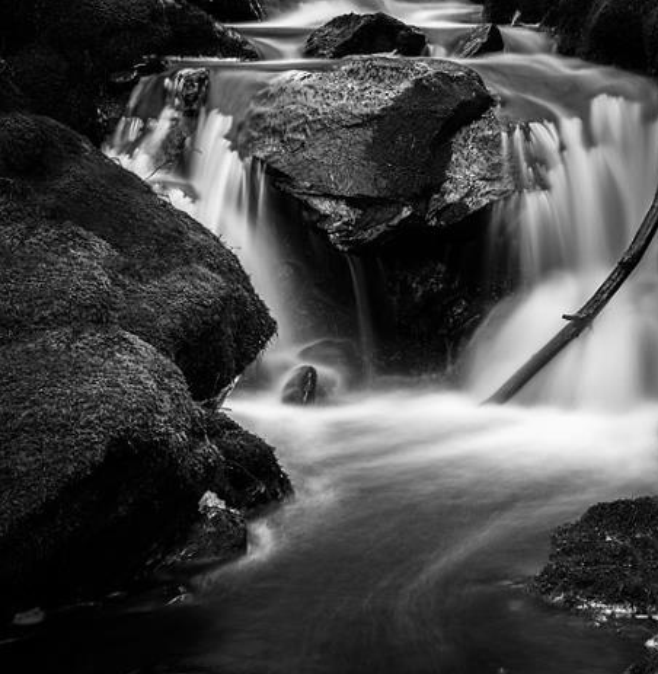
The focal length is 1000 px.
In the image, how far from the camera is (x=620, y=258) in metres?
3.93

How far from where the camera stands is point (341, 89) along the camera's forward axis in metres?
4.33

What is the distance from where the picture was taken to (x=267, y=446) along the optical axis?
3.59 m

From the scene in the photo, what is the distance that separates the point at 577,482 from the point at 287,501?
1002 millimetres

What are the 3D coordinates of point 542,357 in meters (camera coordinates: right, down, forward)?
(0.81, 0.08, 3.78)

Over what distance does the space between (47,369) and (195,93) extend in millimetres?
1970

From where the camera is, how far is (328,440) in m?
3.71

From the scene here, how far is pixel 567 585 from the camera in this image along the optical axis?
10.1ft

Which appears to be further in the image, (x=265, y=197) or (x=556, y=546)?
(x=265, y=197)

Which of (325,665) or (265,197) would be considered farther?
(265,197)

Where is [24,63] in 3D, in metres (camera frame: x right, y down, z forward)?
(-1.19, -1.07, 3.97)

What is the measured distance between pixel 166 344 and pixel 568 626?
61.3 inches

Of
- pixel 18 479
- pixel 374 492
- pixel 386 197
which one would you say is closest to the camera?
pixel 18 479

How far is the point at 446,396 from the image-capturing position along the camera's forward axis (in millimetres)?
3693

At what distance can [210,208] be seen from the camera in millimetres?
4230

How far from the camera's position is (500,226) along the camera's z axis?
420 centimetres

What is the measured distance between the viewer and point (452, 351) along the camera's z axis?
3875 mm

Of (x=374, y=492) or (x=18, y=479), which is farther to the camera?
(x=374, y=492)

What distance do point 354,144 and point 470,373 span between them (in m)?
1.17

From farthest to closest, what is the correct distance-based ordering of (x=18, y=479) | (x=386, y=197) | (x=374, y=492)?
1. (x=386, y=197)
2. (x=374, y=492)
3. (x=18, y=479)

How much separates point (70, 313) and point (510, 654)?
169cm

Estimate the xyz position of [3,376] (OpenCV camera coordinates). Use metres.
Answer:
(-0.95, 0.12, 2.95)

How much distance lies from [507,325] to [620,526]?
1.04 m
